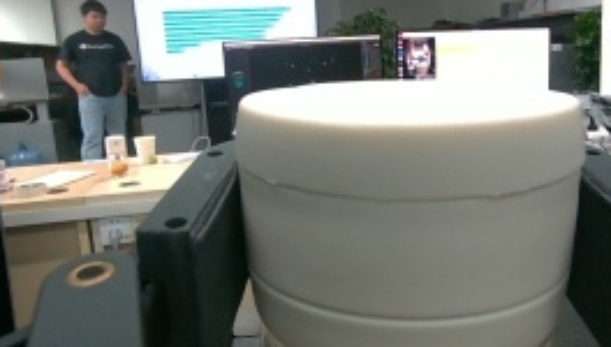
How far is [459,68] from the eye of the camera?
1.88 m

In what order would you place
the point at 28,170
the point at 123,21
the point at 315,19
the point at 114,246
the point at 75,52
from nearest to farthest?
the point at 114,246 → the point at 28,170 → the point at 75,52 → the point at 315,19 → the point at 123,21

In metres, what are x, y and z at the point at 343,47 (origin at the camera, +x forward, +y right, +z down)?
(1.795, 0.140, -0.459)

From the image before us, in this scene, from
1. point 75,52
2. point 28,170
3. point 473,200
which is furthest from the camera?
point 75,52

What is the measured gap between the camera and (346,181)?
0.199 feet

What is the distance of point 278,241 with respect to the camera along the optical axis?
71mm

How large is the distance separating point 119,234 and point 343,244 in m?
1.40

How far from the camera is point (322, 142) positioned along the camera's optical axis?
61mm

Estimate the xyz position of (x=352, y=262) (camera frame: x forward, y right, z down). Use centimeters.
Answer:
(6.4, 0.6, 1.1)

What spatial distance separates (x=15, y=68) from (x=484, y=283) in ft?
15.70

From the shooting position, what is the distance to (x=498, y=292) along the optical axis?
6.4 centimetres

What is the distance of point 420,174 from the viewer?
0.06 meters

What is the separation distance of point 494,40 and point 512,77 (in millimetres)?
162

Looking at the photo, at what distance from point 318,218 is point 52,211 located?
56.50 inches

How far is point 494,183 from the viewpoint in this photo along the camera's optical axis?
59 millimetres

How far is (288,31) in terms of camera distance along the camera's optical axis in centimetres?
422.4

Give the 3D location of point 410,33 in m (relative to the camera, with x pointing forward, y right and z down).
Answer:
(1.881, 0.408, -0.542)

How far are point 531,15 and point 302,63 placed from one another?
4477 mm

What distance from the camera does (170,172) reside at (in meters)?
1.65

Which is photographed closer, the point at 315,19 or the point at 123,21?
the point at 315,19

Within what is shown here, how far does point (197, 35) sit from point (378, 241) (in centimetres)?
429.5

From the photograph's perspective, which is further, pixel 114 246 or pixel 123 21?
pixel 123 21

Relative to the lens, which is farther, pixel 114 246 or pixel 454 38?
pixel 454 38
